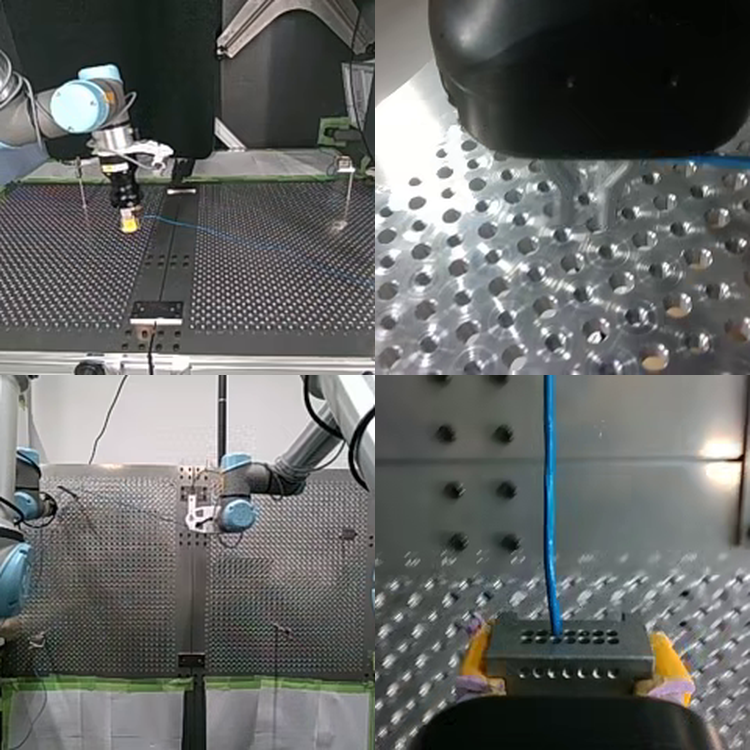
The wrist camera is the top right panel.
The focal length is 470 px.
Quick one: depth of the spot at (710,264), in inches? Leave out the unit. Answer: 6.6
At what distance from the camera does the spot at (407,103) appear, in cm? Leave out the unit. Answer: 26.5
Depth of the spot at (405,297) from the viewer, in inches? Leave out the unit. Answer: 7.1
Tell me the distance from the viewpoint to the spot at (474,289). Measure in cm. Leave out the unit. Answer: 17.6
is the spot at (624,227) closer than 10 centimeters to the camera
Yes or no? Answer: no
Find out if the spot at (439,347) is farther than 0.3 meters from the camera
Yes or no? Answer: no
